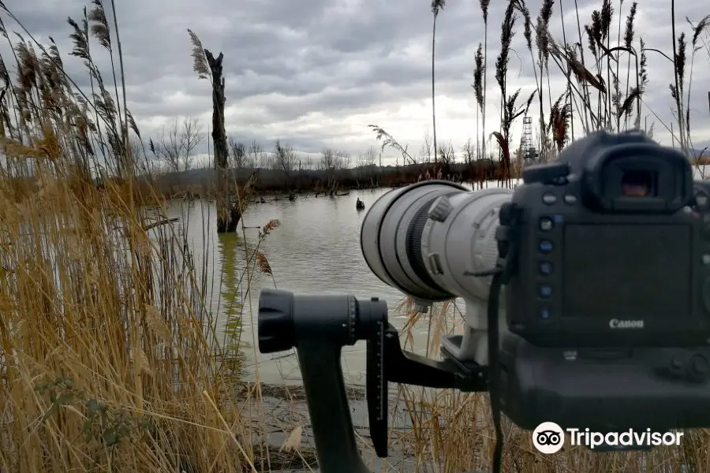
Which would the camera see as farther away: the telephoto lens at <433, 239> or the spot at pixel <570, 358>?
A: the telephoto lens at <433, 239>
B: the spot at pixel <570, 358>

A

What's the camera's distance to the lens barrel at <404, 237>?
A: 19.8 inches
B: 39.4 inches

B

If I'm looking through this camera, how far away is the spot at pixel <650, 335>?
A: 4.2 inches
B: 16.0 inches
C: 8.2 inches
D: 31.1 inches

D

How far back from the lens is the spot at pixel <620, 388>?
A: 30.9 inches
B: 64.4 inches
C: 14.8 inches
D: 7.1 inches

A

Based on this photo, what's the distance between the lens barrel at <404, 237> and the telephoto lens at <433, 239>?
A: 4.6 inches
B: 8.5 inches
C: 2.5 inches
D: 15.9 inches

C

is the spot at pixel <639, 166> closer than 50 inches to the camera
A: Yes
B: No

A

